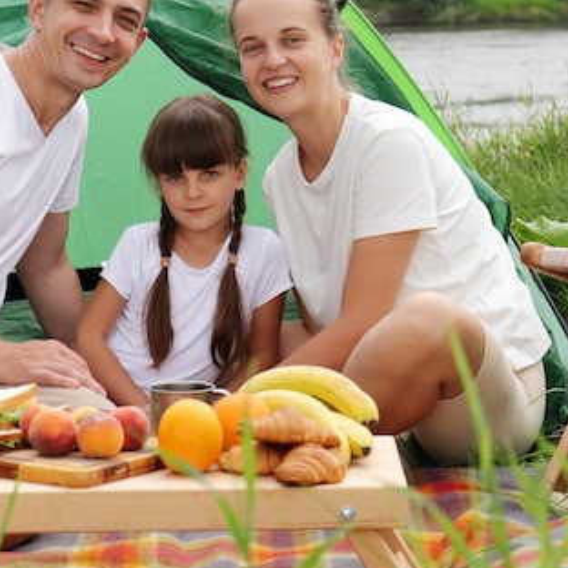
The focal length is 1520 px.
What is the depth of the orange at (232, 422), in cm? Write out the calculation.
Edge pixels: (229, 394), (229, 449)
Actual span: about 7.3 cm
Span in pixels = 449 - 394 = 55 px
Depth = focal length * actual span / span in pixels = 1520 * 7.3 / 55 = 201.7 cm
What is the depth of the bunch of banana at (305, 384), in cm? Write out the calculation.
Edge pixels: (244, 383), (379, 419)
Actual span: about 19.9 cm
Span in pixels = sqrt((379 - 244)^2 + (419 - 383)^2) = 140 px
Depth = focal length * actual span / span in pixels = 1520 * 19.9 / 140 = 216.1 cm
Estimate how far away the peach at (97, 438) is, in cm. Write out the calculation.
Edge pixels: (76, 437), (124, 437)
Actual span: about 6.4 cm
Span in pixels = 124 - 76 = 48 px
Depth = focal length * actual span / span in pixels = 1520 * 6.4 / 48 = 202.7 cm
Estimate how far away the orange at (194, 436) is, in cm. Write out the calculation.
Edge pixels: (186, 398), (186, 471)
Actual span: about 9.5 cm
Span in pixels = 471 - 398 = 73 px
Depth = focal length * actual span / span in pixels = 1520 * 9.5 / 73 = 197.8 cm
